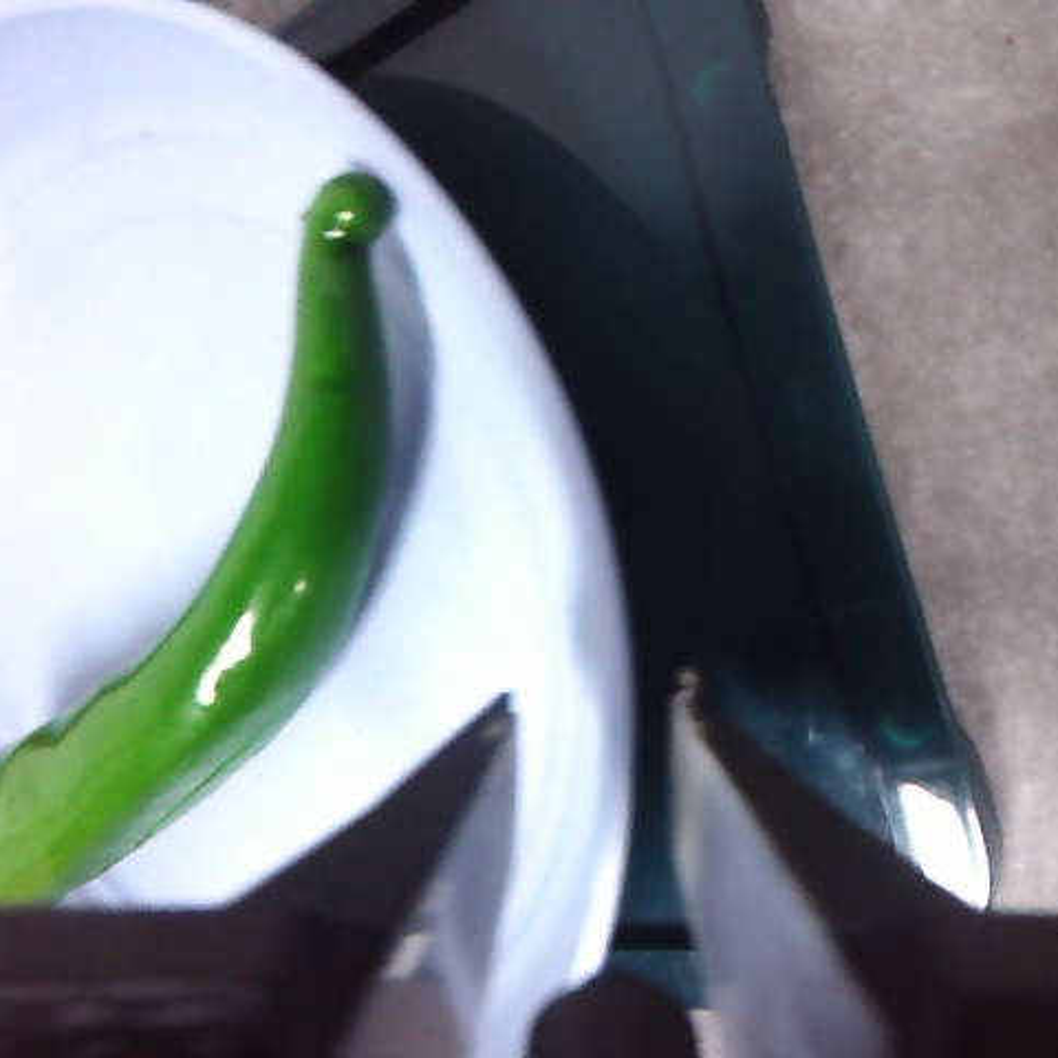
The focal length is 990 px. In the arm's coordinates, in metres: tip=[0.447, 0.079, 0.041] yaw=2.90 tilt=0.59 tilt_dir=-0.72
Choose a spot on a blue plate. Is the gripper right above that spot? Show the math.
Blue plate: pixel (51, 331)
Spot straight below the gripper: (596, 717)
Error right in the image: about -0.120 m
Error up in the image: about 0.055 m
Image right, in the arm's axes = (cos(yaw), sin(yaw)) = (cos(2.90), sin(2.90)) = (-0.971, 0.239)
Image up, in the arm's axes = (-sin(yaw), cos(yaw)) = (-0.239, -0.971)
Move = error right * image right + error up * image up = -0.120 * (-0.971, 0.239) + 0.055 * (-0.239, -0.971) = (0.103, -0.082) m
New position = tip + move = (0.447, 0.079) + (0.103, -0.082) = (0.550, -0.003) m
Distance to move = sqrt(0.103^2 + (-0.082)^2) = 0.132 m
Lined up (within 0.02 m)? 0.132 >= 0.02, so no
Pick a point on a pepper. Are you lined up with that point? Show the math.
Pepper: pixel (239, 618)
Spot straight below the gripper: (596, 717)
Error right in the image: about -0.053 m
Error up in the image: about 0.010 m
Image right, in the arm's axes = (cos(yaw), sin(yaw)) = (cos(2.90), sin(2.90)) = (-0.971, 0.239)
Image up, in the arm's axes = (-sin(yaw), cos(yaw)) = (-0.239, -0.971)
Move = error right * image right + error up * image up = -0.053 * (-0.971, 0.239) + 0.010 * (-0.239, -0.971) = (0.049, -0.022) m
New position = tip + move = (0.447, 0.079) + (0.049, -0.022) = (0.496, 0.057) m
Distance to move = sqrt(0.049^2 + (-0.022)^2) = 0.054 m
Lined up (within 0.02 m)? 0.054 >= 0.02, so no
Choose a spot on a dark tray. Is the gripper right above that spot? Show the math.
Dark tray: pixel (757, 439)
Spot straight below the gripper: (596, 717)
Error right in the image: about 0.016 m
Error up in the image: about 0.038 m
Image right, in the arm's axes = (cos(yaw), sin(yaw)) = (cos(2.90), sin(2.90)) = (-0.971, 0.239)
Image up, in the arm's axes = (-sin(yaw), cos(yaw)) = (-0.239, -0.971)
Move = error right * image right + error up * image up = 0.016 * (-0.971, 0.239) + 0.038 * (-0.239, -0.971) = (-0.025, -0.033) m
New position = tip + move = (0.447, 0.079) + (-0.025, -0.033) = (0.422, 0.046) m
Distance to move = sqrt((-0.025)^2 + (-0.033)^2) = 0.041 m
Lined up (within 0.02 m)? 0.041 >= 0.02, so no
